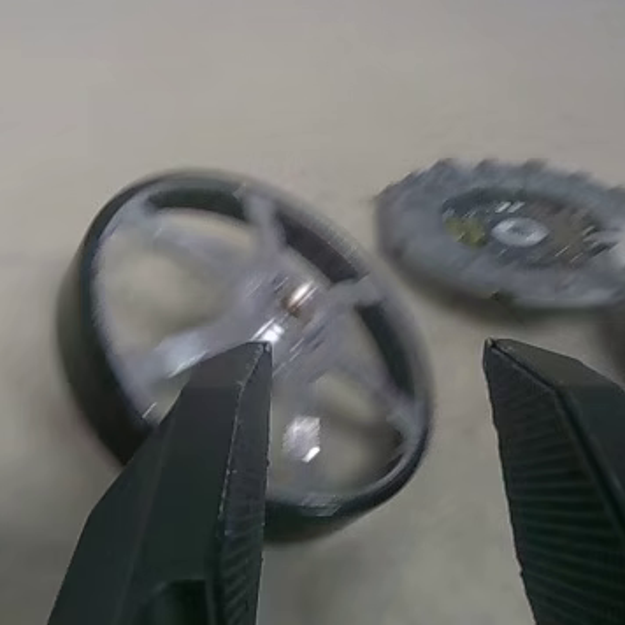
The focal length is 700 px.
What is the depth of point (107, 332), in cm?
12.2
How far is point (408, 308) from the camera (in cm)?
20.0
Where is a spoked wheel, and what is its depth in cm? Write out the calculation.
Pixel: (206, 246)
Endpoints: (69, 269), (428, 425)
Span in pixels = √((428 - 69)² + (425 - 269)²) = 391 px
Physical span ≈ 8.0 cm
Distance from the camera = focal length × physical span / span in pixels = 700 × 8.0 / 391 = 14.3 cm
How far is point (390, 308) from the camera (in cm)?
17.1
